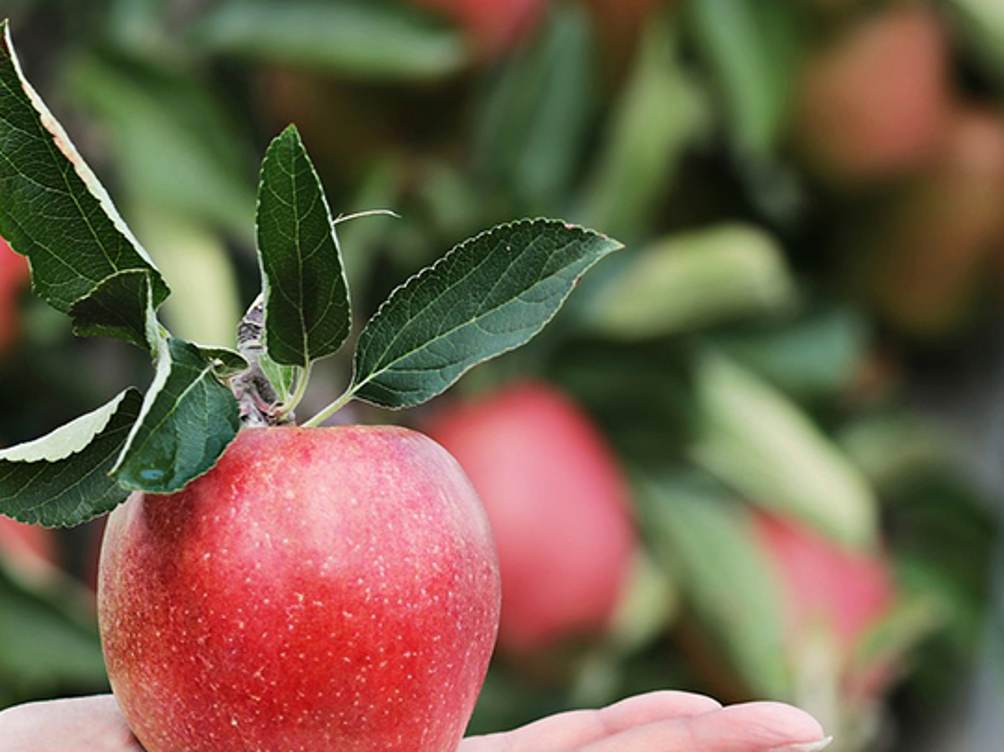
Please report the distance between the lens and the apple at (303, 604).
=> 542 millimeters
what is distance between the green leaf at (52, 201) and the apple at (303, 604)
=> 91 millimeters
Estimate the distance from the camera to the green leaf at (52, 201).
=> 530 millimeters
